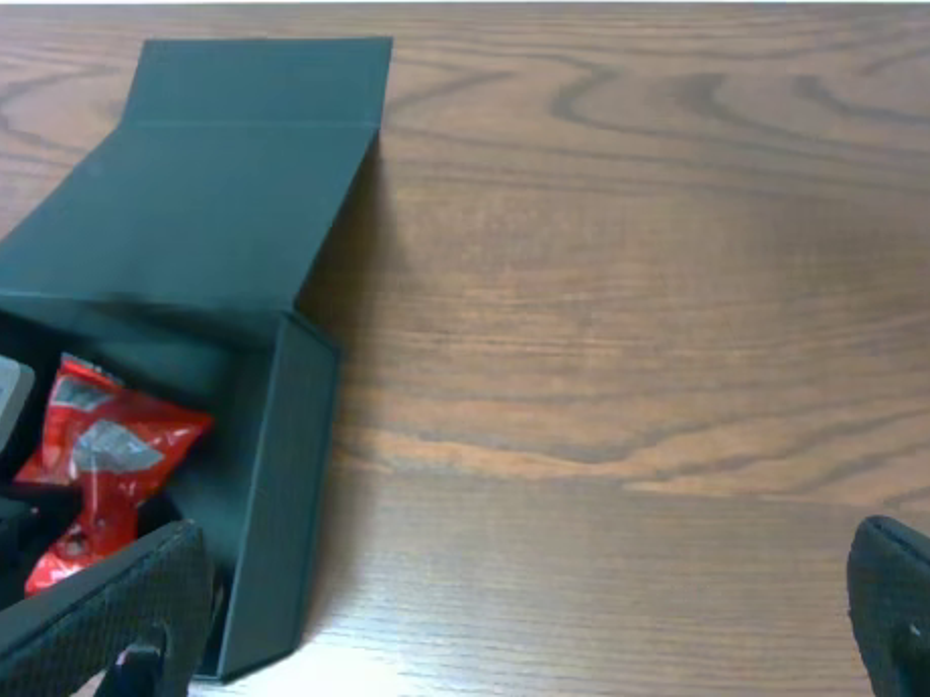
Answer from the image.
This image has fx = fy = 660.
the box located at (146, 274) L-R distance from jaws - Left: 8 inches.
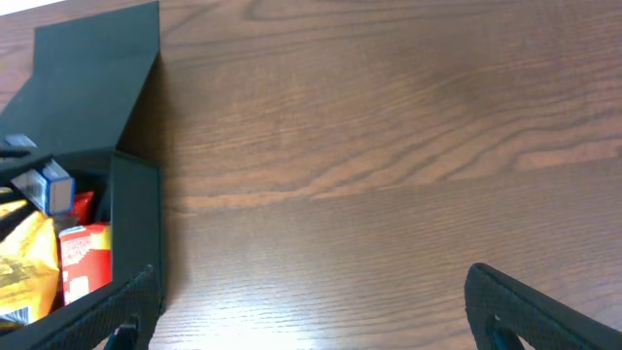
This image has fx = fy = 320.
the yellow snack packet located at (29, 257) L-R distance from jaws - Left: 12 inches.
